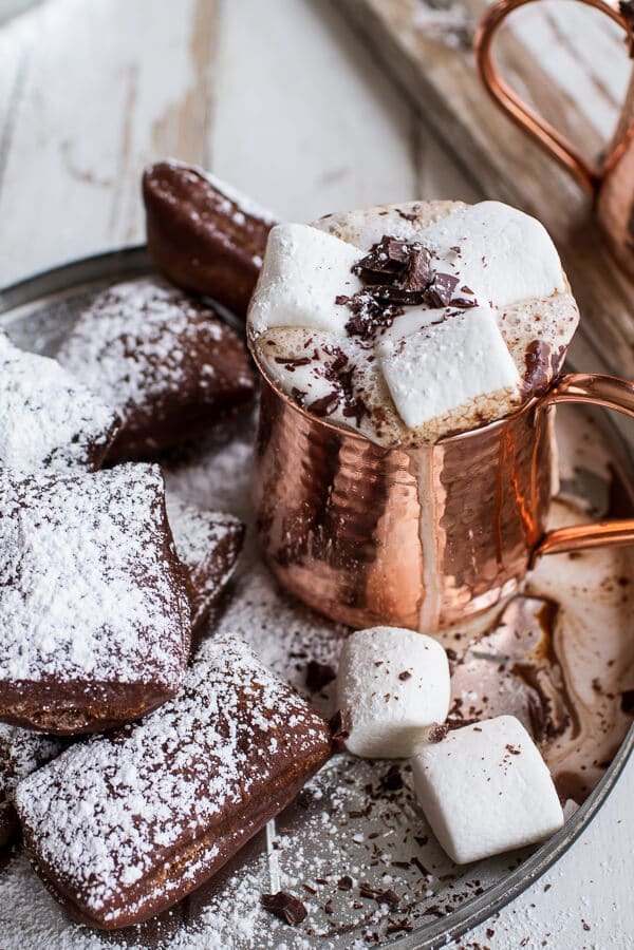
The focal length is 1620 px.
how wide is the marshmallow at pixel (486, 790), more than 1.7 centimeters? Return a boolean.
True
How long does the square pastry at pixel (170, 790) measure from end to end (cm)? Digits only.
7.0
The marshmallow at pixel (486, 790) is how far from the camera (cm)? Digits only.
37.1
